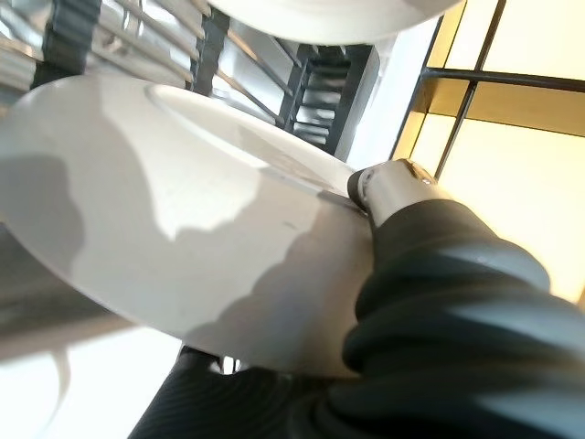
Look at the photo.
<question>Compute the depth of the surface at (383, 144) in camera coordinates. Round it. Write numbers in words.</question>
<answer>Thirty-seven centimetres.</answer>
<question>What's the distance to the surface at (396, 137) from the camera position? Round it. Write numbers in words.</question>
<answer>Thirty-nine centimetres.</answer>
<question>What's the distance from my viewpoint to the surface at (252, 111)? Round it. Write numbers in words.</question>
<answer>Twenty-seven centimetres.</answer>
<question>What depth would a depth sensor at the camera report for the surface at (305, 60)? Round it. Write numbers in words.</question>
<answer>Thirty centimetres.</answer>
<question>Depth reading at the surface at (321, 50)? Round it. Write numbers in words.</question>
<answer>Thirty centimetres.</answer>
<question>Judging from the image, how far is the surface at (252, 111) from the surface at (387, 63)? Round it. Write numbers in words.</question>
<answer>Seventeen centimetres.</answer>
<question>distance from camera to the surface at (343, 56)? Round it. Write numbers in words.</question>
<answer>Twenty-nine centimetres.</answer>
<question>how far between the surface at (383, 144) and the surface at (396, 137)
Round it. Write numbers in words.</question>
<answer>Three centimetres.</answer>
